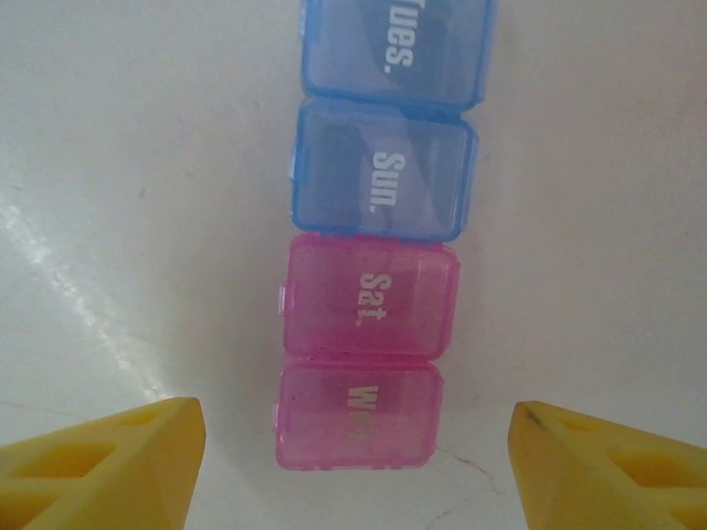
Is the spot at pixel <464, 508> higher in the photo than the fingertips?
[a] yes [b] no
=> [b] no
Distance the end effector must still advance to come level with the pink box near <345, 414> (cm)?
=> 0.9 centimetres
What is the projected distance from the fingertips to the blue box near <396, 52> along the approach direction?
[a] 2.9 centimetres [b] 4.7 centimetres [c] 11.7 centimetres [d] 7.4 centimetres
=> [a] 2.9 centimetres
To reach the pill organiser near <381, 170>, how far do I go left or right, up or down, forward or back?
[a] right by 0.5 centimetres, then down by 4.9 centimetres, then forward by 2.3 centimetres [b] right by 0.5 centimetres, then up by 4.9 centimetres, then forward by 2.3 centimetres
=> [b] right by 0.5 centimetres, then up by 4.9 centimetres, then forward by 2.3 centimetres
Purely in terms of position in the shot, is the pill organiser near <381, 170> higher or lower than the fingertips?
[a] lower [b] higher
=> [b] higher
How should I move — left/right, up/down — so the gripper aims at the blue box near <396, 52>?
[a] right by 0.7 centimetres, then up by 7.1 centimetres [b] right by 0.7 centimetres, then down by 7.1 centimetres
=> [a] right by 0.7 centimetres, then up by 7.1 centimetres
